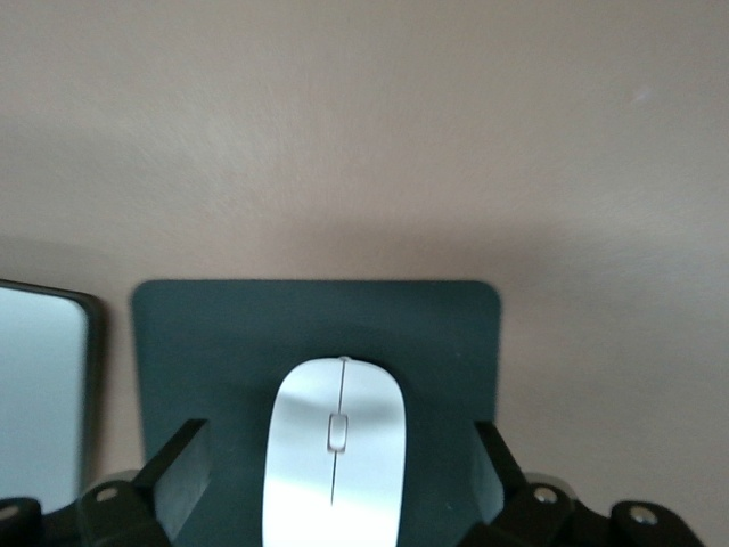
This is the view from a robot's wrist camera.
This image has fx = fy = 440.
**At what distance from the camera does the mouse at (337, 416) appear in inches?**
7.3 inches

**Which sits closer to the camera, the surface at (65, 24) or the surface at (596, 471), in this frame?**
The surface at (65, 24)

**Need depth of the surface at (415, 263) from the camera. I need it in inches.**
7.6 inches

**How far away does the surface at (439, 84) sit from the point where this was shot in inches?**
7.2 inches

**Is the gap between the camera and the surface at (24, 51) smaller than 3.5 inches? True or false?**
False

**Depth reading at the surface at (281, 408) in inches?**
7.4 inches

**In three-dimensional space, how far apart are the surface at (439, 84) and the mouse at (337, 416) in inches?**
5.7 inches

